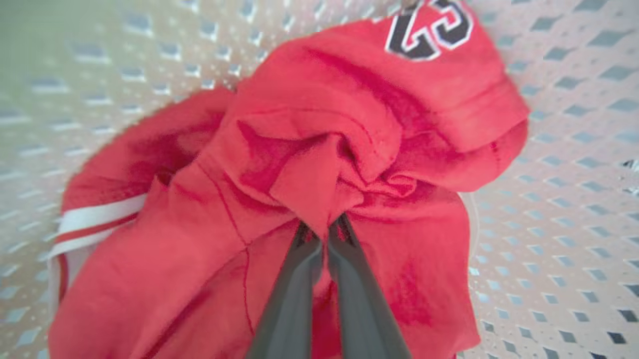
**If you measured from the camera, how much farther would point (546, 335) be than point (555, 138)?**
26 mm farther.

**If you measured from the camera, how much farther would point (538, 261) be than the basket at (574, 150)?**
36 mm farther.

**Work out how far the basket at (574, 150) is from point (546, 335).**
Close to 98 mm.

**Is it point (546, 69) or point (558, 179) that's farther from the camera?**
Probably point (558, 179).

**Distance between point (546, 69) and point (555, 138) please**
Around 29 mm.

**Report the depth value at point (566, 228).**
It's about 109 mm away.

